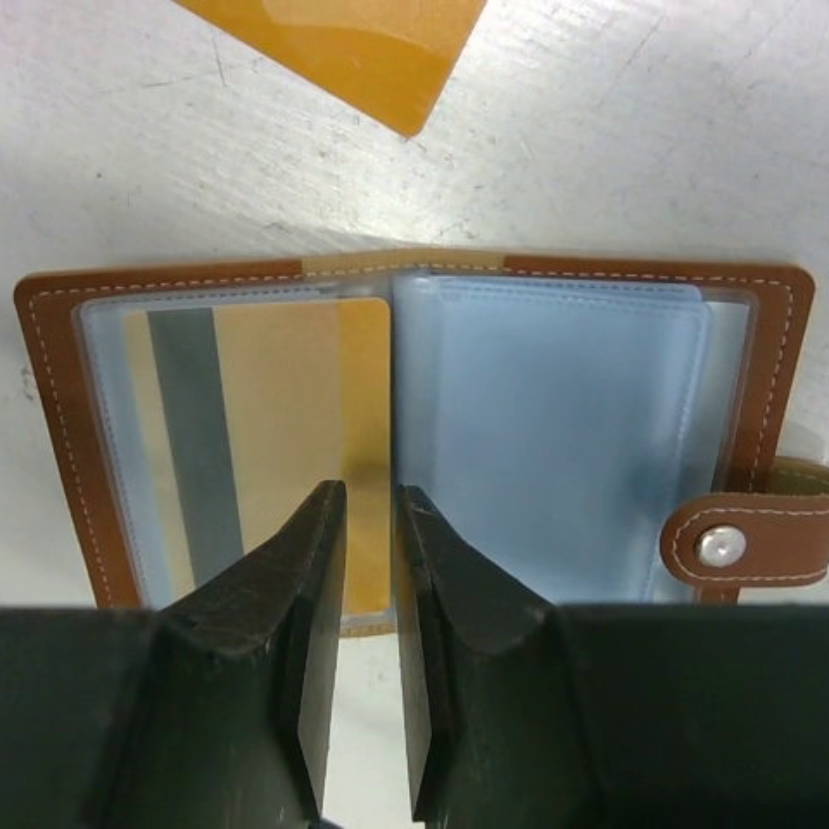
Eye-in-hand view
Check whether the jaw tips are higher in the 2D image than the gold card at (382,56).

No.

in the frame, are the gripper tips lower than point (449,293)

Yes.

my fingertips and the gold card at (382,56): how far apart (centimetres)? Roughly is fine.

9 cm from the fingertips.

